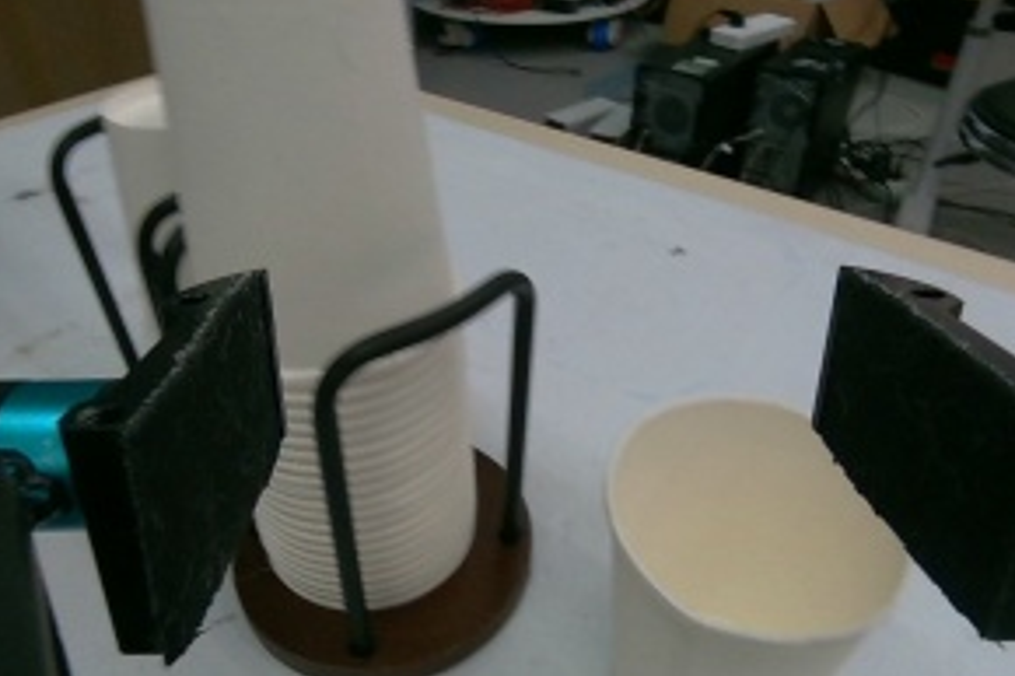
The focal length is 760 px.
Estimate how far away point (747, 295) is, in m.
0.412
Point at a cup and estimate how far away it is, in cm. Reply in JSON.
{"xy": [761, 562], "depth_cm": 22.8}
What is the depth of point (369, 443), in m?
0.208
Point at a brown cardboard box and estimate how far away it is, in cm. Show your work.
Position in the image: (848, 15)
Edges: (670, 5), (883, 5)
Apparent span = 883 − 670 = 213 px
Real span ≈ 70.4 cm
Depth = focal length × real span / apparent span = 760 × 70.4 / 213 = 251.2 cm
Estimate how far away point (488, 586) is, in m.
0.258
